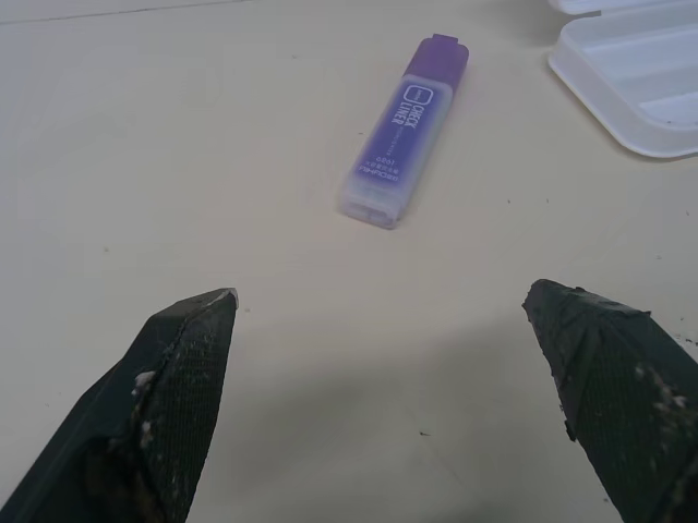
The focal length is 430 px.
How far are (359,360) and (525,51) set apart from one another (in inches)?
8.11

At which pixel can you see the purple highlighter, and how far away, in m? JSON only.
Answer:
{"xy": [405, 132], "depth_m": 0.176}

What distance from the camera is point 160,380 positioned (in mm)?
63

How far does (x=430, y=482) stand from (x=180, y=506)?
0.07 m

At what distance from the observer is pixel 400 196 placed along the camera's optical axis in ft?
0.53

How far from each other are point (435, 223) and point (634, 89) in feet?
0.47

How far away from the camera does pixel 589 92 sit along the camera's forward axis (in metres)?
0.20

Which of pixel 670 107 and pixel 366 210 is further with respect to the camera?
pixel 670 107

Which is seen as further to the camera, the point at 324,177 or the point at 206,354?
the point at 324,177

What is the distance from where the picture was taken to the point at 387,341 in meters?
0.14

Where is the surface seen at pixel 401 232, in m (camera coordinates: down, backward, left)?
(-0.012, -0.168, -0.020)

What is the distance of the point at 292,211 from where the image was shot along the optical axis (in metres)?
0.17

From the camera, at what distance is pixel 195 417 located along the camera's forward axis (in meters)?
0.08

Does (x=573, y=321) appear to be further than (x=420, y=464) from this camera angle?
No

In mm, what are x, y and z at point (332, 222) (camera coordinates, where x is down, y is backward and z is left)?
(-16, -170, 7)

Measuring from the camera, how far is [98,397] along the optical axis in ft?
0.20

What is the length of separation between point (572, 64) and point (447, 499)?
20.6 cm

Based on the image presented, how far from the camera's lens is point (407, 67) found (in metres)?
0.23
